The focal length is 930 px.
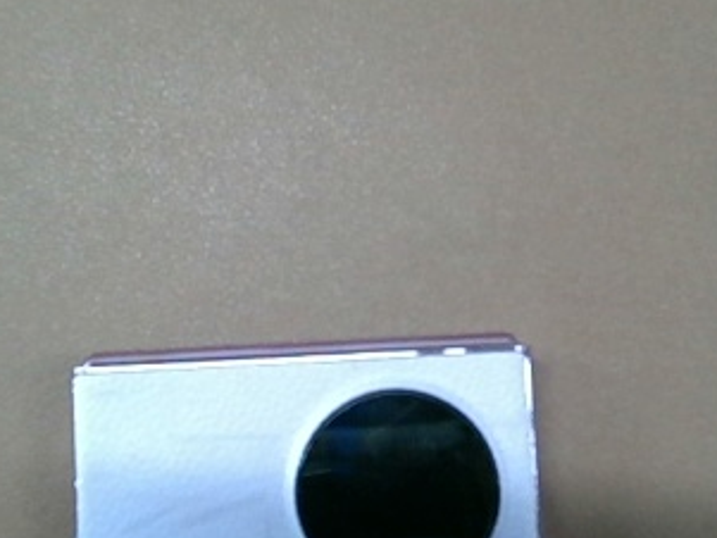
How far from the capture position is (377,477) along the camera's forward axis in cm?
14.7

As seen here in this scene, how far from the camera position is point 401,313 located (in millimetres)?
167

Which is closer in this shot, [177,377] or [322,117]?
[177,377]

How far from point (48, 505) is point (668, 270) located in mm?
119

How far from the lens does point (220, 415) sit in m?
0.149

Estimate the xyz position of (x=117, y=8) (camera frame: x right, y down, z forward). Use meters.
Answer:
(-0.045, -0.049, 0.174)

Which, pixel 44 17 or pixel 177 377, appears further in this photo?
pixel 44 17

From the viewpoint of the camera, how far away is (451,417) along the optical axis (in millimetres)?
148

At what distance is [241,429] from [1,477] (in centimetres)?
4.9

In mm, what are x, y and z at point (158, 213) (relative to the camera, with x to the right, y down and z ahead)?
(-37, -10, 170)

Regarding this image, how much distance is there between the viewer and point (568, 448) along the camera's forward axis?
0.164 meters

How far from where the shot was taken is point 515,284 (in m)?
0.167

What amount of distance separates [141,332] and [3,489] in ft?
0.121

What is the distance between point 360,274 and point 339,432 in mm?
32

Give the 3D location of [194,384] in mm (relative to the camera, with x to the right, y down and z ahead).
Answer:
(-27, 19, 150)

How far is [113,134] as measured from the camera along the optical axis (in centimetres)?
17.2

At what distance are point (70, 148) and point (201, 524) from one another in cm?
7.3

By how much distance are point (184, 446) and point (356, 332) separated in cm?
3.7

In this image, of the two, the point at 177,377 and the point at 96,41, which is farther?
the point at 96,41

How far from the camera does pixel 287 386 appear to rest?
14.9 cm

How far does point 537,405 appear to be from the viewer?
0.165 meters
